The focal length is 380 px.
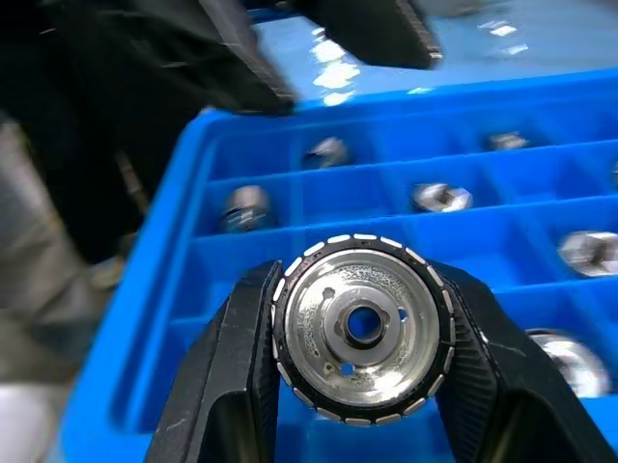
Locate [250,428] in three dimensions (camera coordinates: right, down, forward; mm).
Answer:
(-8, 32, 62)

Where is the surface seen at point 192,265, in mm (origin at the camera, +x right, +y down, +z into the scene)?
(-51, 16, 177)

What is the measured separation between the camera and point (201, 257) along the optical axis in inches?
7.30

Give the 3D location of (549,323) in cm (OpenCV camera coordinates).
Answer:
(10.7, 4.0, 16.2)

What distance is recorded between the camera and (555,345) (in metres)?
0.145

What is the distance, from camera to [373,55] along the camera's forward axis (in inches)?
4.70

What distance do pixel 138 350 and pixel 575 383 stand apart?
0.156 metres

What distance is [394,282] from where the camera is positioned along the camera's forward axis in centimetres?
7.8

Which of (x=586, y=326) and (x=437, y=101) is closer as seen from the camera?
(x=586, y=326)

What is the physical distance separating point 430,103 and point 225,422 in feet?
0.759

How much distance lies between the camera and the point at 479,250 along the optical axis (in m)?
0.198

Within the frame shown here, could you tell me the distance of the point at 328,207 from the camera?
22.8 centimetres

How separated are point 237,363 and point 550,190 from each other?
0.234 metres

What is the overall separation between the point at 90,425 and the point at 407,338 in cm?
9.5

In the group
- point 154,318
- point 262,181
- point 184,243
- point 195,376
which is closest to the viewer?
point 195,376

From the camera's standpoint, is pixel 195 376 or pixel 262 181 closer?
pixel 195 376

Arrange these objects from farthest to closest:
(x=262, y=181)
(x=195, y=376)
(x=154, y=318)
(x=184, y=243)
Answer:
(x=262, y=181), (x=184, y=243), (x=154, y=318), (x=195, y=376)

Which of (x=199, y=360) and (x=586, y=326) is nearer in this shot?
(x=199, y=360)

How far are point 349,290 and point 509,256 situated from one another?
15.3cm

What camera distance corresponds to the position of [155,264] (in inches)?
6.16

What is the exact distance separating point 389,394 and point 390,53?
0.310ft

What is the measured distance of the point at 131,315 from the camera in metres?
0.137

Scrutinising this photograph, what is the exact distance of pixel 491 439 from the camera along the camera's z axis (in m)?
0.062
